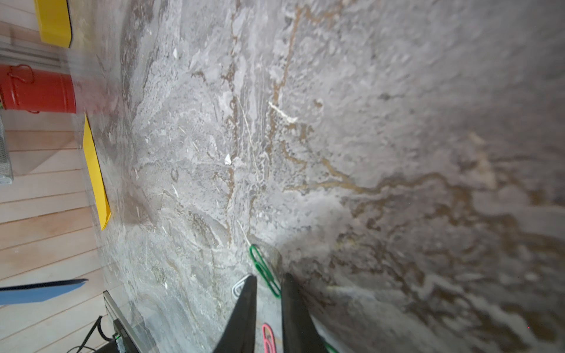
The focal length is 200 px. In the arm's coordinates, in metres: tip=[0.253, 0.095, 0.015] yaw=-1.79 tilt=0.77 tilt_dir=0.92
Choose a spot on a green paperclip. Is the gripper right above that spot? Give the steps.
Green paperclip: pixel (264, 270)
Going straight down, the gripper lands at: (281, 278)
Error right in the picture: about -0.010 m
Error up in the picture: about 0.001 m
Picture right, in the arm's axes = (cos(yaw), sin(yaw)) = (cos(-1.79), sin(-1.79)) = (-0.217, -0.976)
Picture up, in the arm's axes = (-sin(yaw), cos(yaw)) = (0.976, -0.217)
Move = error right * picture right + error up * picture up = -0.010 * (-0.217, -0.976) + 0.001 * (0.976, -0.217) = (0.003, 0.010) m
Target = tip + move = (0.253, 0.095) + (0.003, 0.010) = (0.256, 0.105) m
Distance to move = sqrt(0.003^2 + 0.010^2) = 0.010 m
Lined up (within 0.02 m)? 0.010 < 0.02, so yes
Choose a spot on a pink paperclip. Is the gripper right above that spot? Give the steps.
Pink paperclip: pixel (268, 335)
Going straight down, the gripper lands at: (281, 278)
Error right in the picture: about -0.009 m
Error up in the picture: about -0.038 m
Picture right, in the arm's axes = (cos(yaw), sin(yaw)) = (cos(-1.79), sin(-1.79)) = (-0.217, -0.976)
Picture up, in the arm's axes = (-sin(yaw), cos(yaw)) = (0.976, -0.217)
Move = error right * picture right + error up * picture up = -0.009 * (-0.217, -0.976) + (-0.038) * (0.976, -0.217) = (-0.035, 0.017) m
Target = tip + move = (0.253, 0.095) + (-0.035, 0.017) = (0.218, 0.112) m
Distance to move = sqrt((-0.035)^2 + 0.017^2) = 0.039 m
Lined up (within 0.02 m)? 0.039 >= 0.02, so no
